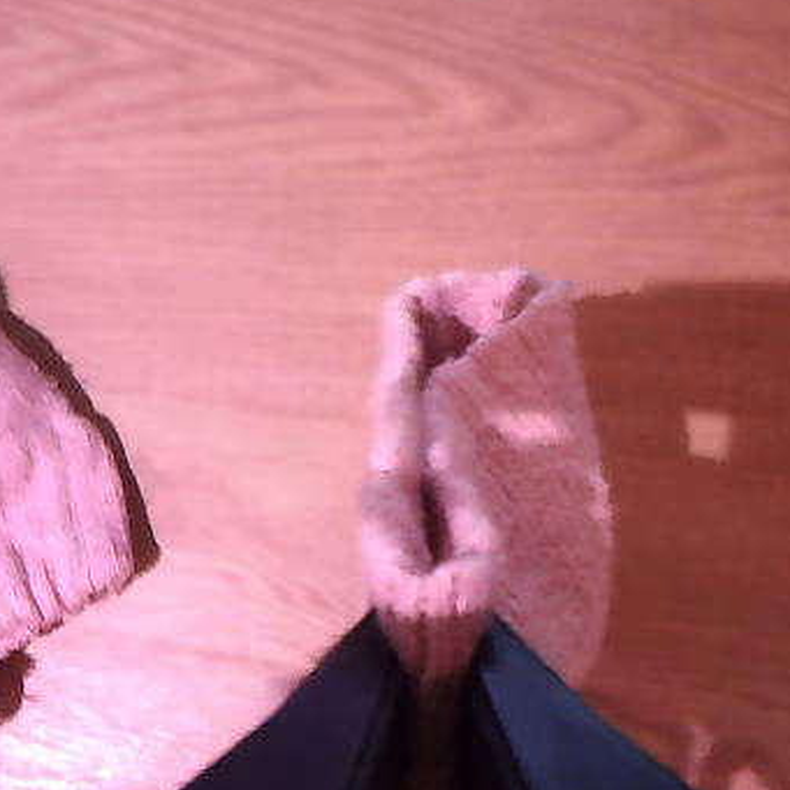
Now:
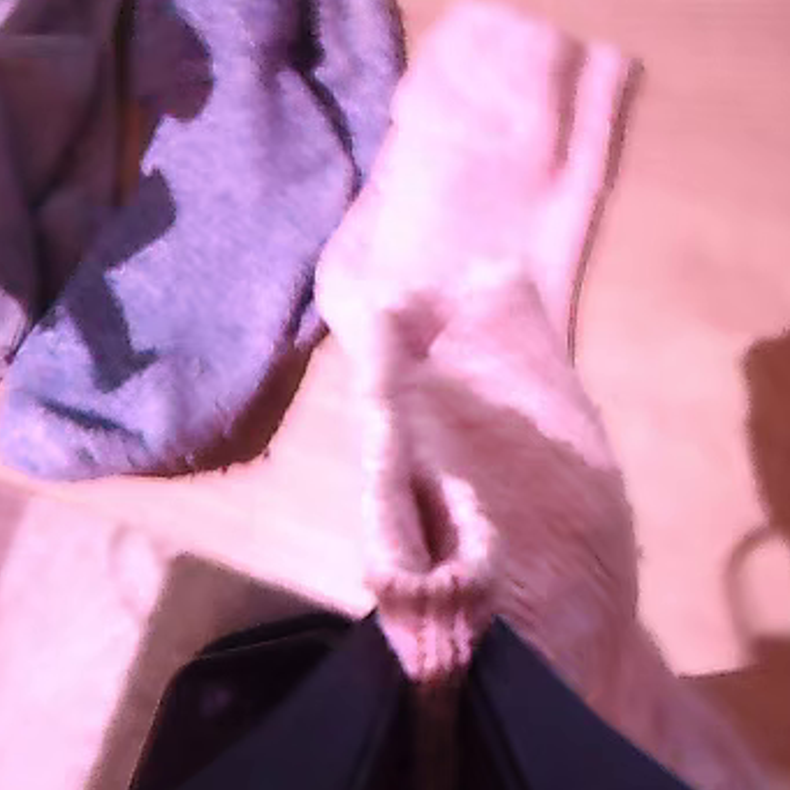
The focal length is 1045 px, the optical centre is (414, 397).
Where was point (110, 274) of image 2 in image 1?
out of view
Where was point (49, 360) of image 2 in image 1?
out of view
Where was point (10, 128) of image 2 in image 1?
out of view
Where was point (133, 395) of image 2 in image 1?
out of view
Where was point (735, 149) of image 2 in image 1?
[173, 343]
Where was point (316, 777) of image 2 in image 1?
on the gripper
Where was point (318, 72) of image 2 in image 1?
out of view
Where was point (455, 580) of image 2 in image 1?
moved
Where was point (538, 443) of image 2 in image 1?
moved
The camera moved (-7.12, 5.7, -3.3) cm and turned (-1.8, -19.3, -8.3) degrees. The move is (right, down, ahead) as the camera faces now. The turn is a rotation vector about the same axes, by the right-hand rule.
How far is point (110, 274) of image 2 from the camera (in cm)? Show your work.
In image 1: out of view, so can't triangulate
Estimated depth ≈ 38.9 cm
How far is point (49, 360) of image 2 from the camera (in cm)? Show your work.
In image 1: out of view, so can't triangulate
Estimated depth ≈ 36.6 cm
